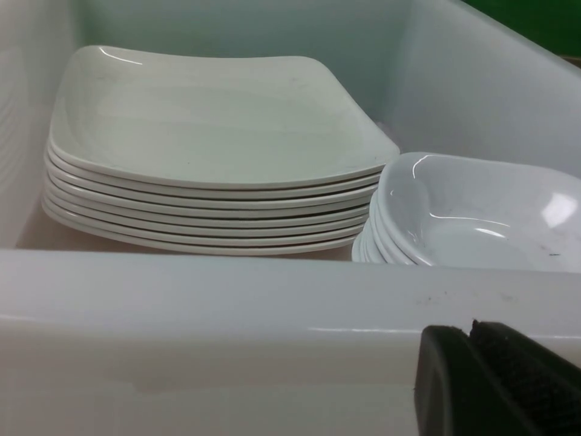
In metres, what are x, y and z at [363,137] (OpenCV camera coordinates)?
(0.055, -0.061, 0.419)

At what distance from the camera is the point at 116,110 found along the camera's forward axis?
44.2 cm

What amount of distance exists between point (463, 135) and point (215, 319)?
384 mm

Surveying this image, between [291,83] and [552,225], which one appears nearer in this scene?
[552,225]

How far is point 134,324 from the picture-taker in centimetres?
12.8

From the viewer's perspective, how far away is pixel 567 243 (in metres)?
0.285

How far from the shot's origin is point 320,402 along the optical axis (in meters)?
0.144

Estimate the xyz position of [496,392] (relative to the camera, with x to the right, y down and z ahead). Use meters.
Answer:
(0.035, 0.030, 0.095)

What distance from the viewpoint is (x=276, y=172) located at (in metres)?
0.402

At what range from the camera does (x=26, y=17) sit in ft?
1.286

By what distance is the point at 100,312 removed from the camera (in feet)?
0.424

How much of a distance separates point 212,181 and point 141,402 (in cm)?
19.1

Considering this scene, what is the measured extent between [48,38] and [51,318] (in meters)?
0.378

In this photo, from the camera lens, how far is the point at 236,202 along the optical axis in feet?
1.067

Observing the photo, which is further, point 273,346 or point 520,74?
point 520,74

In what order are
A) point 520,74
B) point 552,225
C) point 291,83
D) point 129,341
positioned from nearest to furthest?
point 129,341
point 552,225
point 520,74
point 291,83

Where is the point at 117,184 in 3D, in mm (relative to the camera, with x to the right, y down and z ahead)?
(-102, -20, 319)

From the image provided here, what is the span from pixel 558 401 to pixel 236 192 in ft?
0.809

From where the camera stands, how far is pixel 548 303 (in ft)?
0.509

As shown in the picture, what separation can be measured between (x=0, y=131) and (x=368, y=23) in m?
0.378

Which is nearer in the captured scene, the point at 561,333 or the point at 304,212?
the point at 561,333

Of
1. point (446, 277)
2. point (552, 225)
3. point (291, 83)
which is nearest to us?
point (446, 277)
